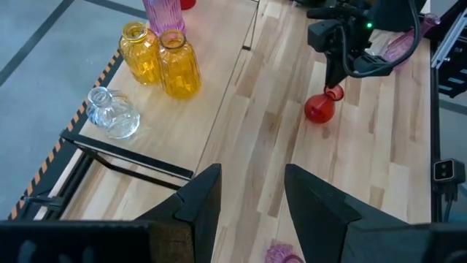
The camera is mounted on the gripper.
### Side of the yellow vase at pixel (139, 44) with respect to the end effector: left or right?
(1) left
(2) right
(1)

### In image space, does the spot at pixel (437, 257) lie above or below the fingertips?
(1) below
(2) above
(1)

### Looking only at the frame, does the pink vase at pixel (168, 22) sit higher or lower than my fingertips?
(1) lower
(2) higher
(2)

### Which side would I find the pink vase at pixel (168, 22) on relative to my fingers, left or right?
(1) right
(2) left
(2)

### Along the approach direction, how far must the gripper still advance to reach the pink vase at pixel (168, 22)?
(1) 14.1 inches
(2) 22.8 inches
(1)

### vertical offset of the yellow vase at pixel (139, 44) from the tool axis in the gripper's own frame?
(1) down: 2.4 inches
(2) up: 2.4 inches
(2)

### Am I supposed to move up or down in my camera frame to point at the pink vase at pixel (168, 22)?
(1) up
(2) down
(1)

